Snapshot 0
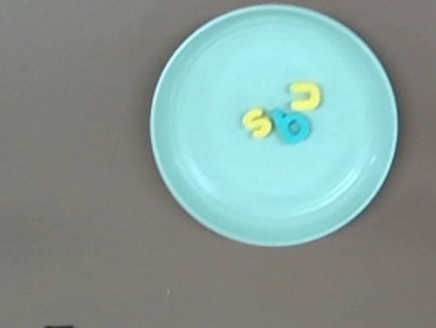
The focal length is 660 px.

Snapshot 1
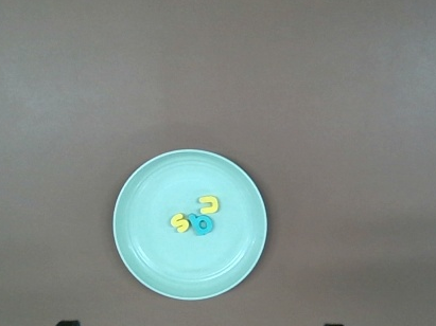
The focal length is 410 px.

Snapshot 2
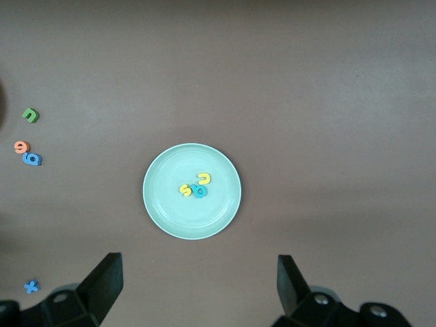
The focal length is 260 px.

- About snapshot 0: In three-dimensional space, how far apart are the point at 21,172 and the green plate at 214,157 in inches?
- 6.6 in
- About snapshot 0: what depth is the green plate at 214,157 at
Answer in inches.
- 22.2 in
